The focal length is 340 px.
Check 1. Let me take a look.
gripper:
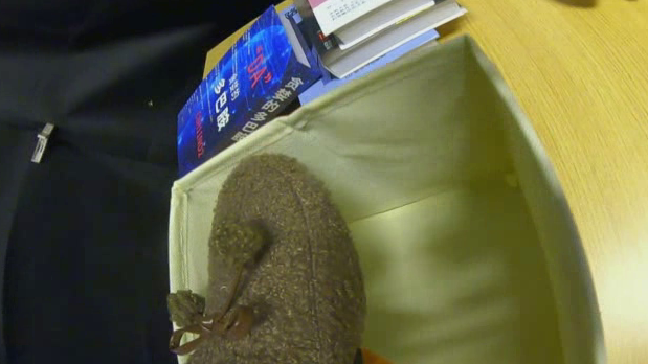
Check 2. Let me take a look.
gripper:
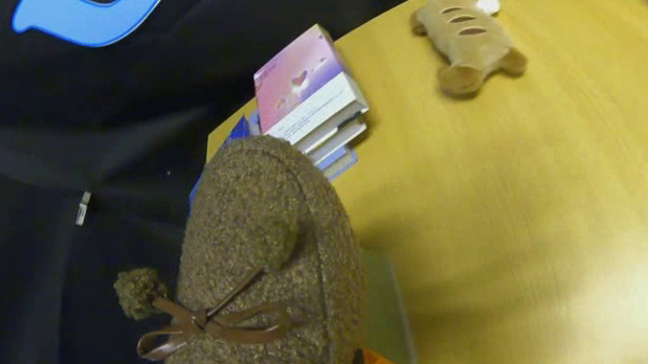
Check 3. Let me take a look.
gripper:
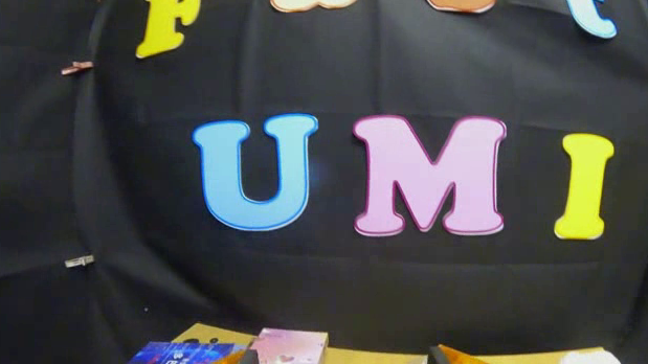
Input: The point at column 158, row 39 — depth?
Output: 0.942 metres
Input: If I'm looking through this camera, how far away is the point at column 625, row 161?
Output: 0.622 metres
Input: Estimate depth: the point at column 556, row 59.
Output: 0.653 metres
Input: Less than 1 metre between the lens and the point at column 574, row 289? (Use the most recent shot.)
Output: yep
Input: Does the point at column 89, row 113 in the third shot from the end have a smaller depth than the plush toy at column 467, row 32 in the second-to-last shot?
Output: nope
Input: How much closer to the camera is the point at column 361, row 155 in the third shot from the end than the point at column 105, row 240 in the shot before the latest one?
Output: 0.677 metres
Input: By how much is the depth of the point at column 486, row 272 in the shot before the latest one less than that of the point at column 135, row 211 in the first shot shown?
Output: 0.447 metres
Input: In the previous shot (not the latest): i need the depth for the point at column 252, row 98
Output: 0.824 metres
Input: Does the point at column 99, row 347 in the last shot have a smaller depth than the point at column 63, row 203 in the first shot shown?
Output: nope
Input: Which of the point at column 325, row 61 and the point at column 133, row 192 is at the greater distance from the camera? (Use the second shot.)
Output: the point at column 133, row 192
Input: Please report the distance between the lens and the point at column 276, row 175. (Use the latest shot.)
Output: 0.845 metres
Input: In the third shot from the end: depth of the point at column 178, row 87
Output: 0.788 metres
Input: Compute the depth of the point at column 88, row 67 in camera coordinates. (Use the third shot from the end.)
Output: 0.634 metres
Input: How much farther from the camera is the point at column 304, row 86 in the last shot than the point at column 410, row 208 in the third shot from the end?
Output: 0.535 metres
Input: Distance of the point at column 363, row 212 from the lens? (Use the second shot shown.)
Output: 0.459 metres
